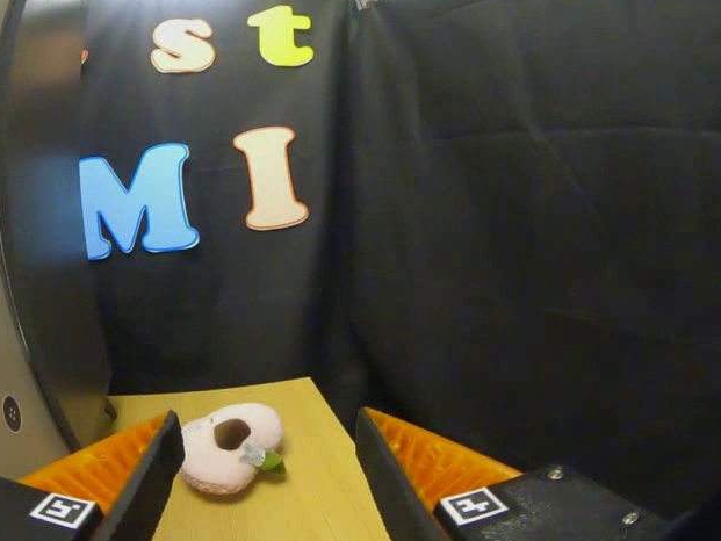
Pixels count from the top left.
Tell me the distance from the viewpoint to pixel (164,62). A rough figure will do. 773 mm
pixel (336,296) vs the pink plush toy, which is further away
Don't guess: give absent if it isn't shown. pixel (336,296)
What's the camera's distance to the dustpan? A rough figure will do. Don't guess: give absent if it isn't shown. absent
